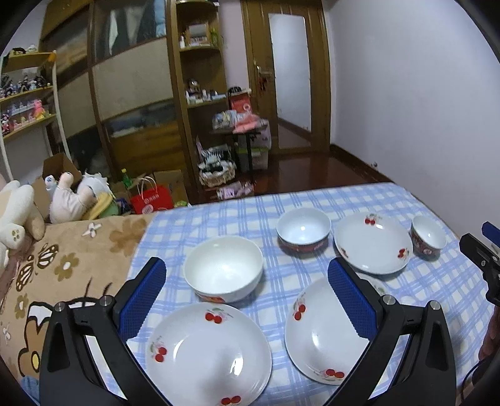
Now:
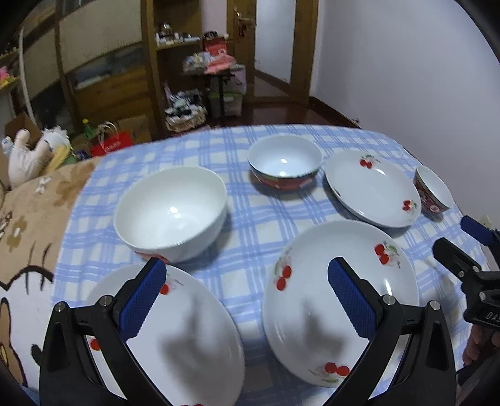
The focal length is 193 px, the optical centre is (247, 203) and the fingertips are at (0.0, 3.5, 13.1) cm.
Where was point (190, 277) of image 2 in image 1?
[239, 311]
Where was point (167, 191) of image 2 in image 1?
[218, 253]
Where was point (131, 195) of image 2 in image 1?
[192, 256]
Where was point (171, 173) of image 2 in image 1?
[221, 241]
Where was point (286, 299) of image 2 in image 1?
[301, 325]
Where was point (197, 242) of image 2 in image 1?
[243, 290]
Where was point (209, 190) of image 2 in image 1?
[249, 254]
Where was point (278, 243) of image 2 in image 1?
[297, 290]
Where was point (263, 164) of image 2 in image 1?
[288, 232]
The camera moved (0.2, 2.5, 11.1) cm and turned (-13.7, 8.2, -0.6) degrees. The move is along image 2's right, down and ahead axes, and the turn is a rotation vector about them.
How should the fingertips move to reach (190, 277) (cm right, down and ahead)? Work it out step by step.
Match in image 1: (239, 311)
Lens distortion: too large to triangulate
Depth by eye: about 17.0 cm
Right of the camera: about -5.5 cm
Down from the camera: about 7.1 cm
Offset = (right, down, depth) - fingertips = (-5.5, 7.1, 17.0) - (0.0, 3.5, 13.1) = (-5.5, 3.6, 3.9) cm
Between the fingers? no
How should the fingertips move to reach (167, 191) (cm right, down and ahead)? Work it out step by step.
Match in image 1: (218, 253)
Lens distortion: too large to triangulate
Depth by eye: about 24.5 cm
Right of the camera: about -10.9 cm
Down from the camera: about -1.7 cm
Offset = (right, down, depth) - fingertips = (-10.9, -1.7, 24.5) - (0.0, 3.5, 13.1) = (-10.9, -5.2, 11.4) cm
Between the fingers? no
